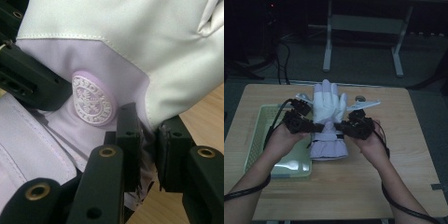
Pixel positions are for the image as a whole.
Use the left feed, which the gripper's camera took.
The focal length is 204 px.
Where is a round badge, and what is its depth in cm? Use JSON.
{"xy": [92, 98], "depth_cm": 9.2}
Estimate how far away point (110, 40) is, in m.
0.08
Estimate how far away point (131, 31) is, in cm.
7.5
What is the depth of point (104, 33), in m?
0.08
